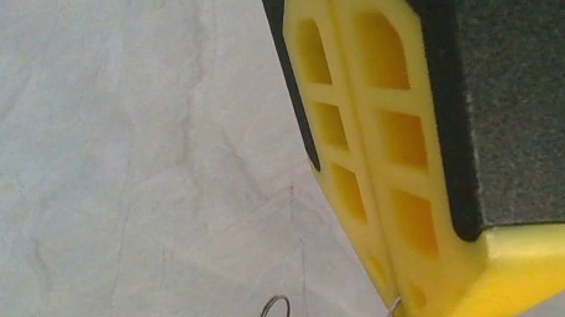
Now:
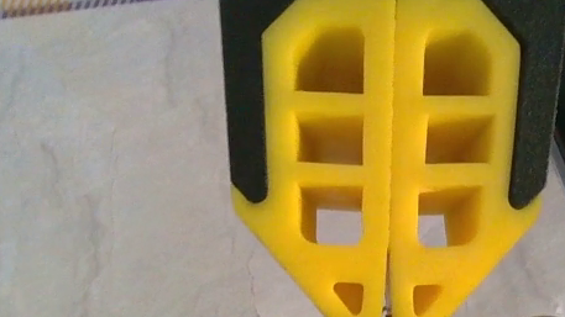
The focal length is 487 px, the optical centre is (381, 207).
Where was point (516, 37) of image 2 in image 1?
moved
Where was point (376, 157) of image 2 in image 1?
moved
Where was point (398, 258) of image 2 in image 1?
moved
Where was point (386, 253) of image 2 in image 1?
moved
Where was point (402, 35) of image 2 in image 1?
moved
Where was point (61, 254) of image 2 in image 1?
[164, 55]
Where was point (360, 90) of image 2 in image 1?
moved
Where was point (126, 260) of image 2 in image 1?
[229, 68]
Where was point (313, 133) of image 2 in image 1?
moved
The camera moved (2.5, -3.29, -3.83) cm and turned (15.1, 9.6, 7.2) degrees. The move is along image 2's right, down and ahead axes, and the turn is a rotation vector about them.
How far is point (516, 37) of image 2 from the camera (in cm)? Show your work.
In image 1: it moved, so can't triangulate
Estimated depth ≈ 7.5 cm
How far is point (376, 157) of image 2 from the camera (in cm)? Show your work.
In image 1: it moved, so can't triangulate
Estimated depth ≈ 7.7 cm
